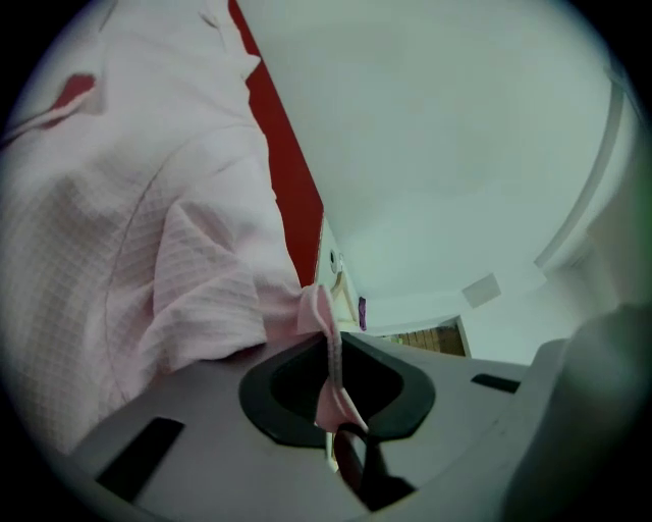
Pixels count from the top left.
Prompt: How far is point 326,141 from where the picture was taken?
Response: Close to 0.287 metres.

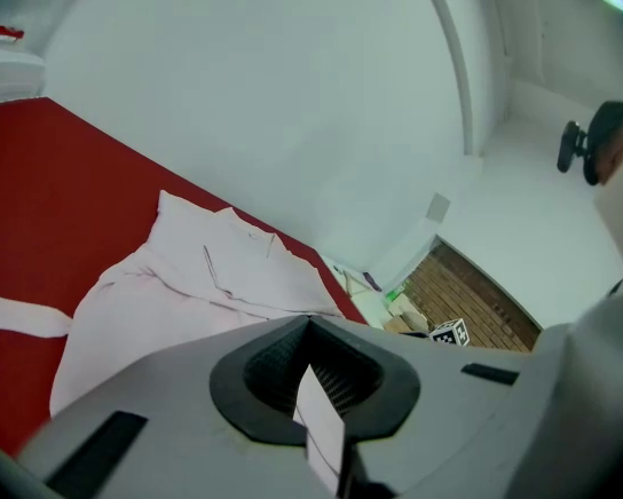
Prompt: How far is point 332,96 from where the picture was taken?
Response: Close to 0.447 metres.

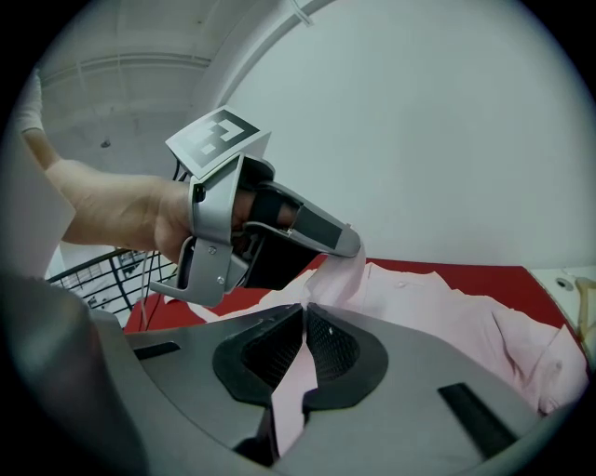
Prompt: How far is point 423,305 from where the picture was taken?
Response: Close to 0.209 metres.

